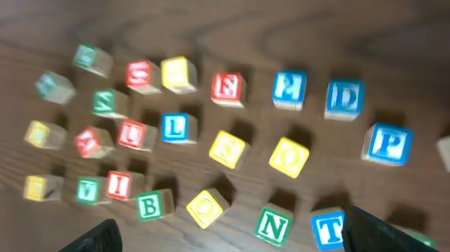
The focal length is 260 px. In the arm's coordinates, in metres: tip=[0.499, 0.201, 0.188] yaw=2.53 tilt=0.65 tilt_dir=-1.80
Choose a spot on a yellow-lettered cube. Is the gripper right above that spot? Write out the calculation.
Yellow-lettered cube: at (291, 154)
Where the gripper would land: (272, 205)
Error right in the image ≈ 0.020 m
Error up in the image ≈ 0.048 m
Image right, in the arm's axes = (cos(yaw), sin(yaw)) = (cos(2.53), sin(2.53)) = (-0.819, 0.574)
Image up, in the arm's axes = (-sin(yaw), cos(yaw)) = (-0.574, -0.819)
Move = error right × image right + error up × image up = 0.020 × (-0.819, 0.574) + 0.048 × (-0.574, -0.819) = (-0.044, -0.028) m
Goal = tip + move = (0.499, 0.201) + (-0.044, -0.028) = (0.455, 0.173) m
Length of the move = √((-0.044)² + (-0.028)²) = 0.052 m
Lined up (within 0.02 m)? 0.052 ≥ 0.02, so no
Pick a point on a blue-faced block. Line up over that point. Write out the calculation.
Blue-faced block: at (288, 91)
Where the gripper would land: (272, 205)
Error right in the image ≈ 0.021 m
Error up in the image ≈ 0.110 m
Image right, in the arm's axes = (cos(yaw), sin(yaw)) = (cos(2.53), sin(2.53)) = (-0.819, 0.574)
Image up, in the arm's axes = (-sin(yaw), cos(yaw)) = (-0.574, -0.819)
Move = error right × image right + error up × image up = 0.021 × (-0.819, 0.574) + 0.110 × (-0.574, -0.819) = (-0.080, -0.078) m
Goal = tip + move = (0.499, 0.201) + (-0.080, -0.078) = (0.419, 0.123) m
Length of the move = √((-0.080)² + (-0.078)²) = 0.112 m
Lined up before moving (within 0.02 m)? 0.112 ≥ 0.02, so no
